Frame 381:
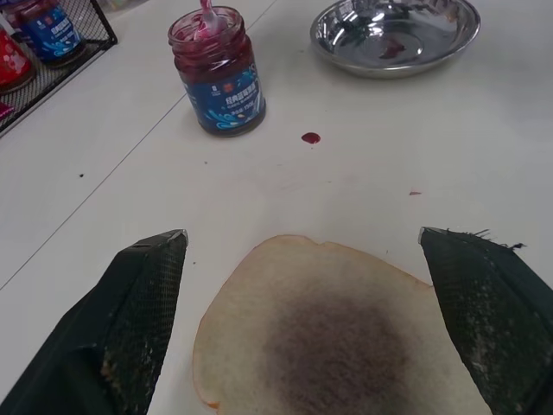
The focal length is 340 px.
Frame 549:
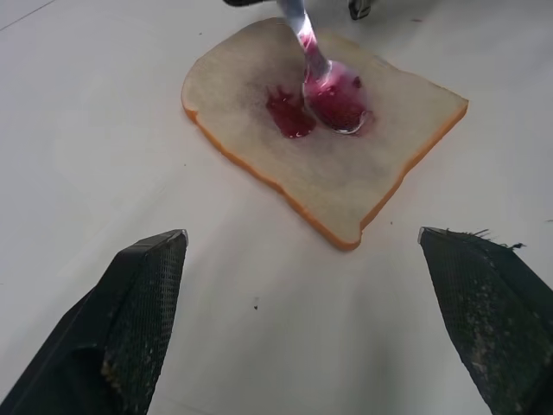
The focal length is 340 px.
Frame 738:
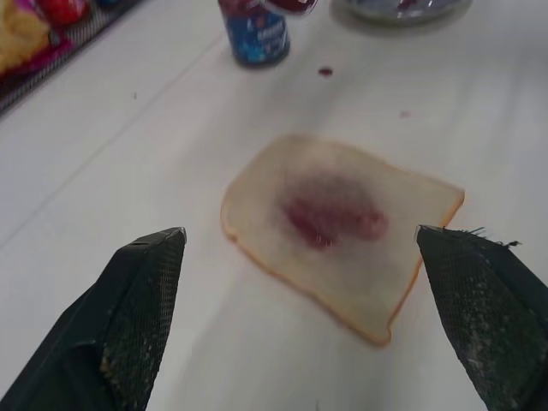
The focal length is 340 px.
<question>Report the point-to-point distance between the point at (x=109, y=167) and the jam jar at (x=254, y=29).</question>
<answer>The Euclidean distance from the point at (x=109, y=167) to the jam jar at (x=254, y=29) measures 6.8 inches.</answer>
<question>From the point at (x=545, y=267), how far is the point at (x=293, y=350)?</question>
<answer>Measured point to point, the point at (x=545, y=267) and the point at (x=293, y=350) are 5.6 inches apart.</answer>
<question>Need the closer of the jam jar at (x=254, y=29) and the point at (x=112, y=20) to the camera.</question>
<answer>Checking the jam jar at (x=254, y=29) against the point at (x=112, y=20), the one with less depth is the jam jar at (x=254, y=29).</answer>
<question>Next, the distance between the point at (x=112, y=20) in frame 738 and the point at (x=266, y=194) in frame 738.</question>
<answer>Straight-line distance, the point at (x=112, y=20) in frame 738 to the point at (x=266, y=194) in frame 738: 15.0 inches.</answer>
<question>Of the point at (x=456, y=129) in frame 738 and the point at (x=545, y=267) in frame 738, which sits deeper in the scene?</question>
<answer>For the point at (x=456, y=129) in frame 738 versus the point at (x=545, y=267) in frame 738, the deeper object is the point at (x=456, y=129) in frame 738.</answer>
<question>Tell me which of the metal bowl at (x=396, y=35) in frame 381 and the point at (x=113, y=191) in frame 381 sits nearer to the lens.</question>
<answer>From the camera's viewpoint, the closer of the metal bowl at (x=396, y=35) in frame 381 and the point at (x=113, y=191) in frame 381 is the point at (x=113, y=191) in frame 381.</answer>
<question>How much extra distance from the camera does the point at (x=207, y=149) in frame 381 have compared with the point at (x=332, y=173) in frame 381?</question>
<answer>The point at (x=207, y=149) in frame 381 sits deeper in the scene than the point at (x=332, y=173) in frame 381, by 1.5 inches.</answer>
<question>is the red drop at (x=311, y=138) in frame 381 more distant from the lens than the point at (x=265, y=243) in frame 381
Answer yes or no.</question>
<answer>yes</answer>
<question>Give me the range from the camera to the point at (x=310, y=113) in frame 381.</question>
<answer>The z-distance from the camera to the point at (x=310, y=113) in frame 381 is 10.9 inches.</answer>
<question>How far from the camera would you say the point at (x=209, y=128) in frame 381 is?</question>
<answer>The point at (x=209, y=128) in frame 381 appears at a camera distance of 10.7 inches.</answer>
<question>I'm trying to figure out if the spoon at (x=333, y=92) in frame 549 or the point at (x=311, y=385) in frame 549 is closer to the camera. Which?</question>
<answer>The spoon at (x=333, y=92) in frame 549 and the point at (x=311, y=385) in frame 549 differ in depth, and the closer of them is the point at (x=311, y=385) in frame 549.</answer>
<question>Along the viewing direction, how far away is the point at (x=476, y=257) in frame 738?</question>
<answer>Relative to the camera, the point at (x=476, y=257) in frame 738 sits at a depth of 2.9 inches.</answer>
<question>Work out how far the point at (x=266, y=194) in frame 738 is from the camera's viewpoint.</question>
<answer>Measured from the camera, the point at (x=266, y=194) in frame 738 is 8.9 inches away.</answer>
